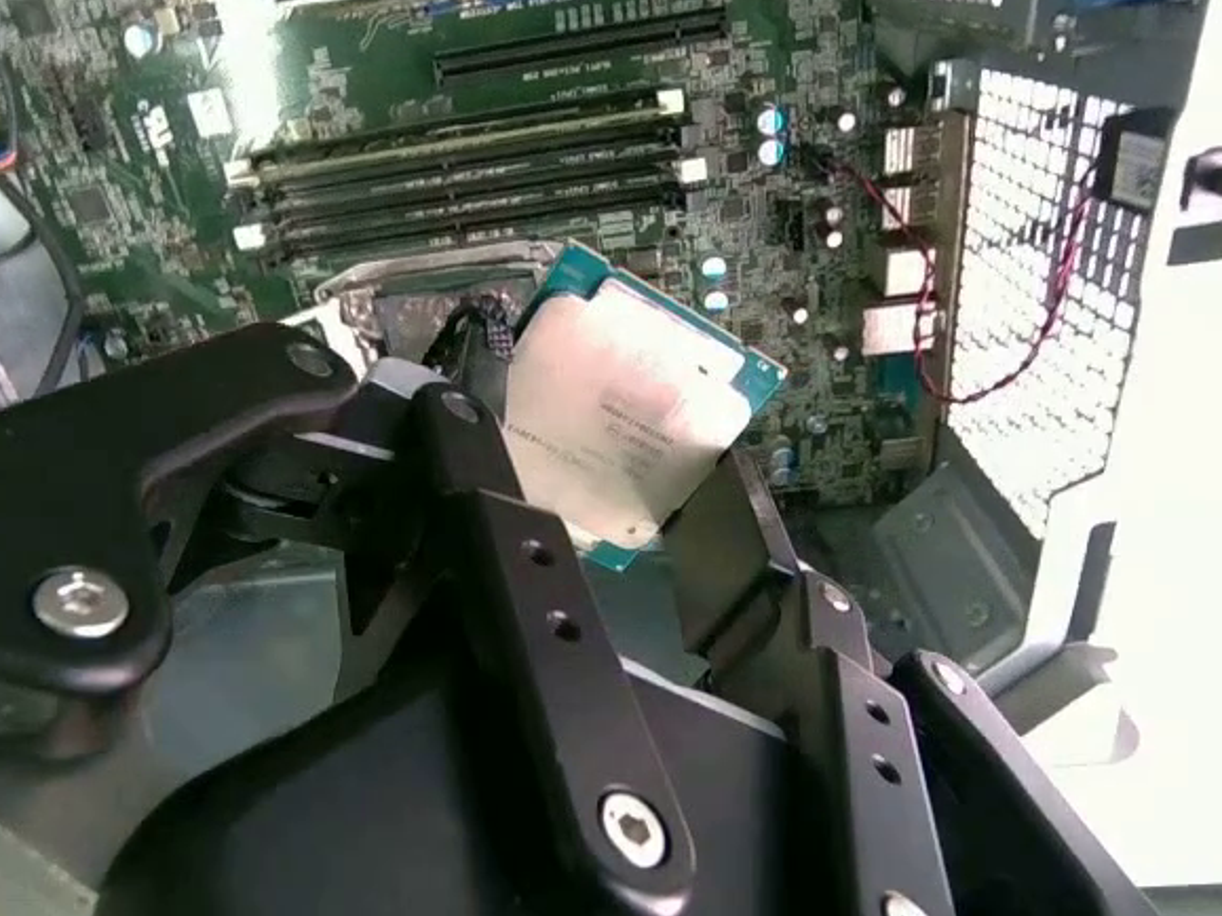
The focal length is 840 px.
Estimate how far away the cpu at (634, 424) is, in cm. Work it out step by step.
Real size ≈ 4.1 cm
Edges: (514, 350), (709, 471)
Apparent size = √((709 - 514)² + (471 - 350)²) = 229 px
Depth = focal length × real size / apparent size = 840 × 4.1 / 229 = 15.0 cm
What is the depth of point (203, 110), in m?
0.274
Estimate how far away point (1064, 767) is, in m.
0.205
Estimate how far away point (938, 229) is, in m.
0.261
